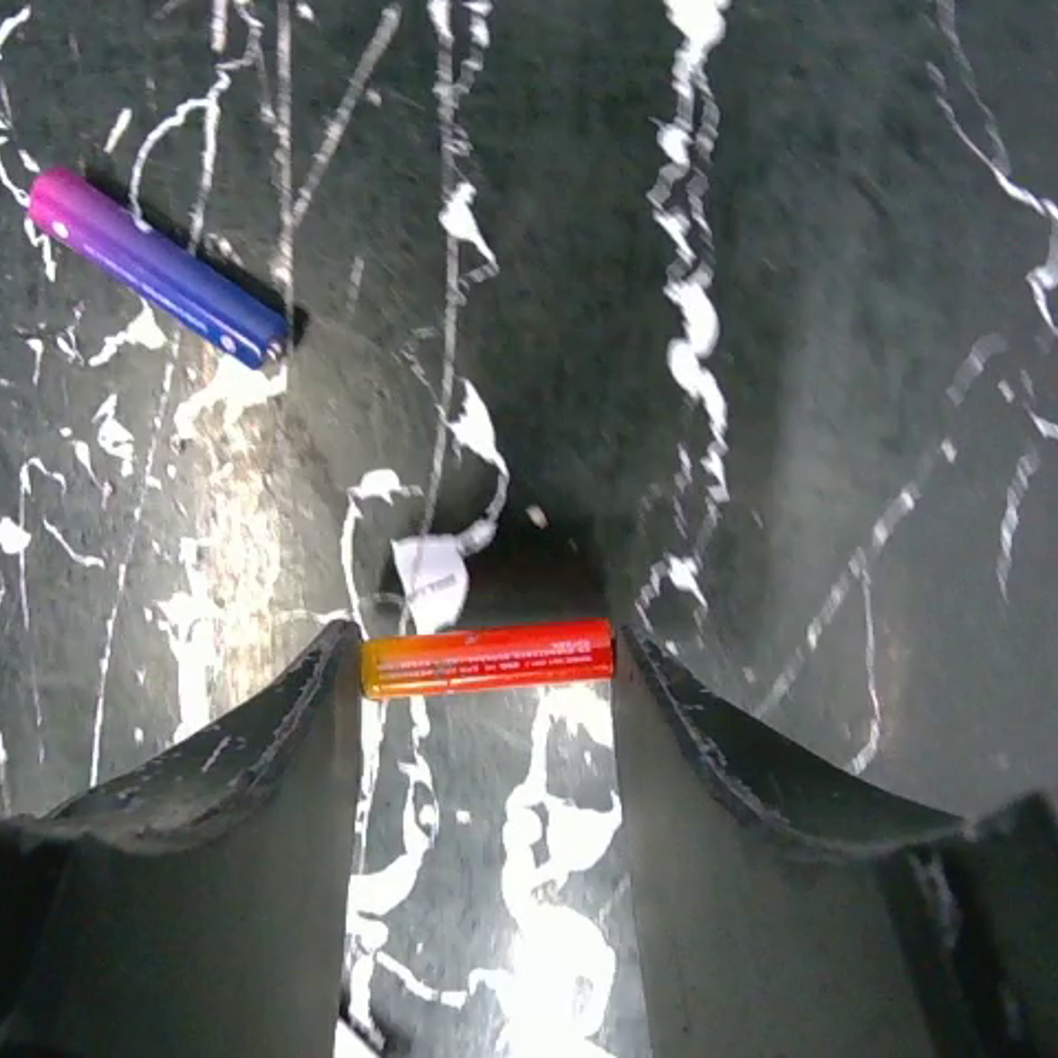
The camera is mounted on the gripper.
Prompt: how long the purple battery at pixel [71, 210] in real life
(A) 8.1cm
(B) 4.5cm
Response: B

Prompt: So how far is the reddish-orange battery at pixel [567, 651] from the purple battery at pixel [71, 210]?
(A) 7.3cm
(B) 10.6cm
Response: B

Prompt: Quick one: depth of the reddish-orange battery at pixel [567, 651]?
(A) 8.9cm
(B) 14.6cm
Response: B

